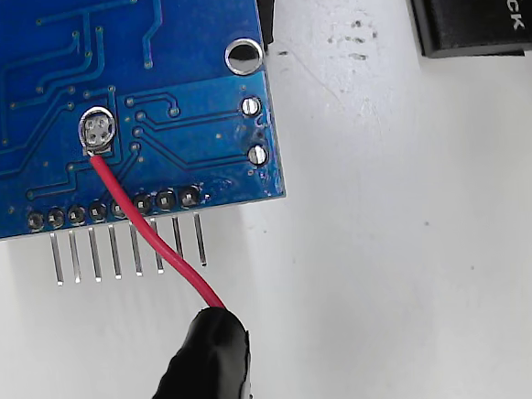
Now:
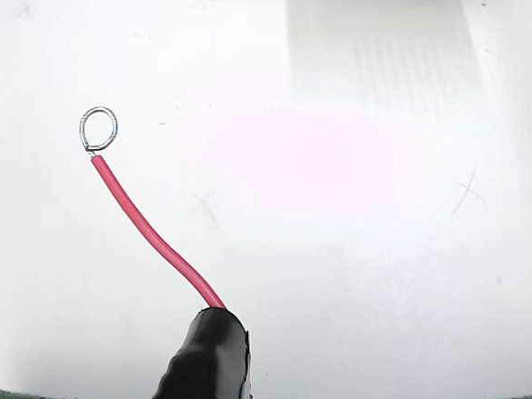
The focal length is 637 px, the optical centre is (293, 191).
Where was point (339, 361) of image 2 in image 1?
out of view
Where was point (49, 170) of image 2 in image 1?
out of view
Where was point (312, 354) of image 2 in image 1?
out of view
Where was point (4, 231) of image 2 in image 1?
out of view
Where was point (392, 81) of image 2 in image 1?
[131, 304]
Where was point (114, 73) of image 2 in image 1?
out of view
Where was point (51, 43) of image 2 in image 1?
out of view
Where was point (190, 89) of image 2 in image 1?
out of view
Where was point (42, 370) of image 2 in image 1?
out of view
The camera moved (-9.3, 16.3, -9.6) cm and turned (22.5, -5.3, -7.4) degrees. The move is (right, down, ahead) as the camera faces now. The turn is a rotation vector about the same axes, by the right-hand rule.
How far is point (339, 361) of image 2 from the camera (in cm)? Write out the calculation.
Same point in image 1: out of view, so can't triangulate
Depth by eye ≈ 23.2 cm
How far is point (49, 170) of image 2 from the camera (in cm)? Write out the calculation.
Same point in image 1: out of view, so can't triangulate
Depth by eye ≈ 26.9 cm
